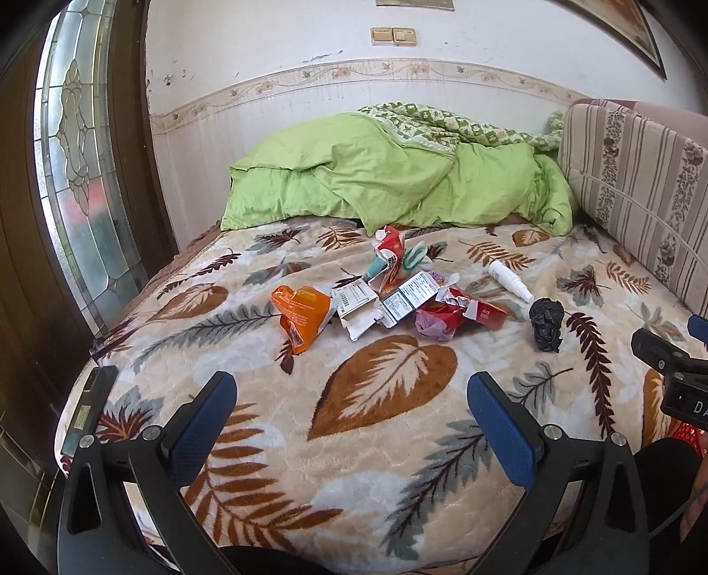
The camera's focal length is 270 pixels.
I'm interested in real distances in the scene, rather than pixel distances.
Q: Tell me the distance between the spot at (496, 481) and the spot at (475, 135).
A: ~950 millimetres
Q: Judge whether the spot at (562, 363) lies more than 120 millimetres away from the camera. Reply YES or NO.
A: YES
Q: I want to know how far the spot at (443, 456) is from the camera.
A: ~186 millimetres
Q: Tell me the distance between the camera and the spot at (432, 409).
A: ~228 millimetres
